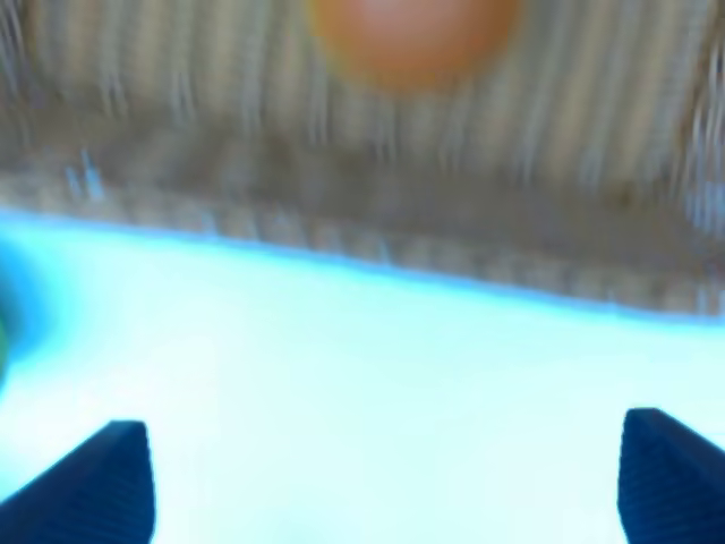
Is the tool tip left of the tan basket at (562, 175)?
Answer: Yes
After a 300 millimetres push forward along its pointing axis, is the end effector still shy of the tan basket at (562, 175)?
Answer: No
